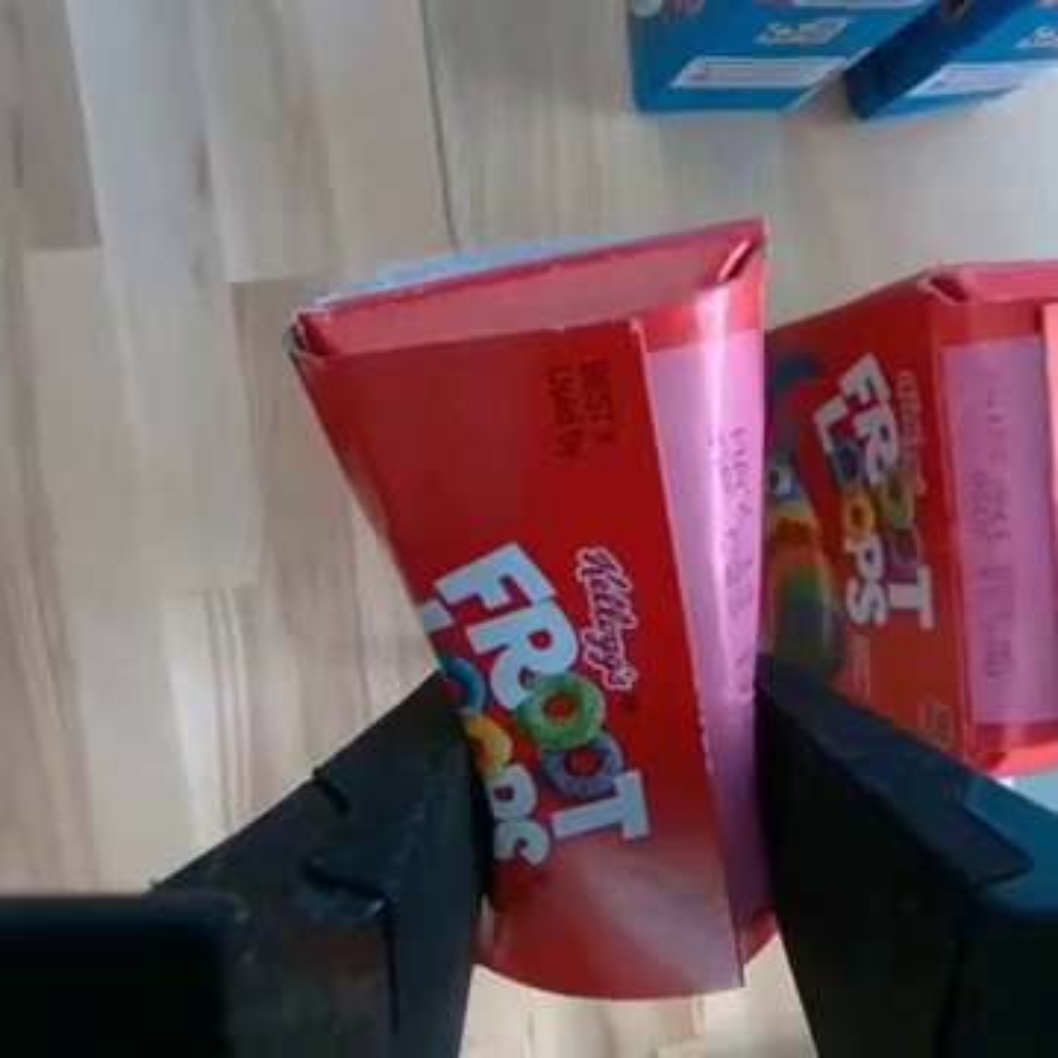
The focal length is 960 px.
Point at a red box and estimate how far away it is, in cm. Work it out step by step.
Pixel: (562, 589)
Edge pixels: (522, 259), (615, 997)
Span in the image = √((615 − 522)² + (997 − 259)²) = 744 px
Physical span ≈ 6.9 cm
Distance = focal length × physical span ÷ span in the image = 960 × 6.9 ÷ 744 = 8.9 cm
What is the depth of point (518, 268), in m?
0.08
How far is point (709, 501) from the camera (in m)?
0.08
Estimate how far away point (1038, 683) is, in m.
0.14
